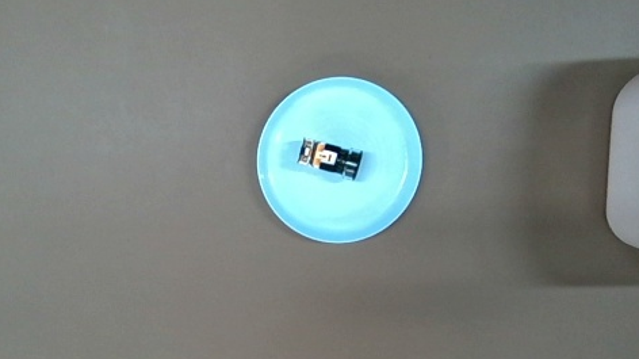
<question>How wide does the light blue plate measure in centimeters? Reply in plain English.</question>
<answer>The physical width of the light blue plate comes out to 18.6 cm.</answer>
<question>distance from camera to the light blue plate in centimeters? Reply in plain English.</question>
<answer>From where the picture was taken, the light blue plate is about 59.6 cm away.</answer>
